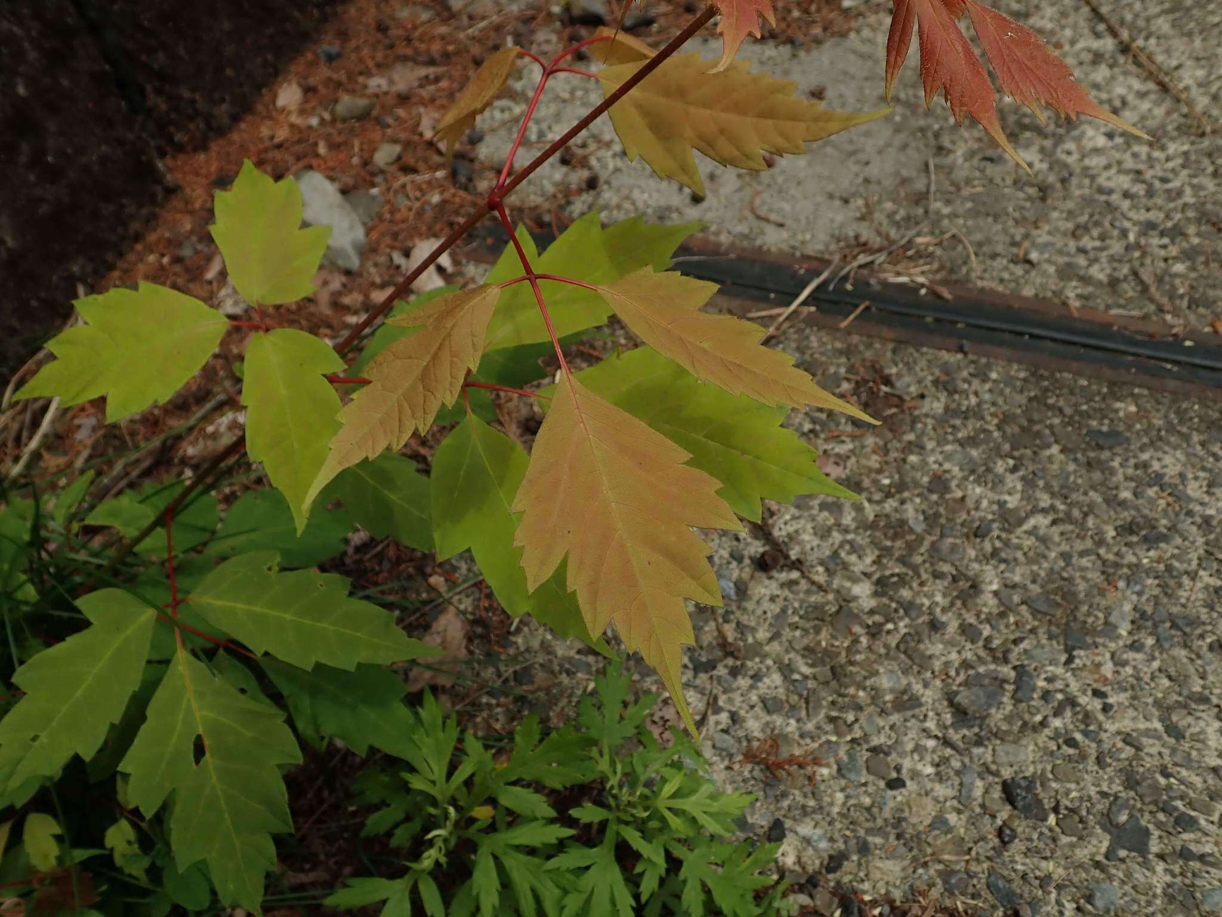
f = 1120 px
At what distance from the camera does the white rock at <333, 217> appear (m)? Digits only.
0.542
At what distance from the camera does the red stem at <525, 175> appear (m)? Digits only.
0.266
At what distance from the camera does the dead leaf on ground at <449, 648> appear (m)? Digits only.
0.448
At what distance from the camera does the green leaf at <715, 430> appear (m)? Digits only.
0.298
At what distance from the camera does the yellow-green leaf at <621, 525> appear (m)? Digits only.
0.248
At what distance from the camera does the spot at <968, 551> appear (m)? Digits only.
0.464
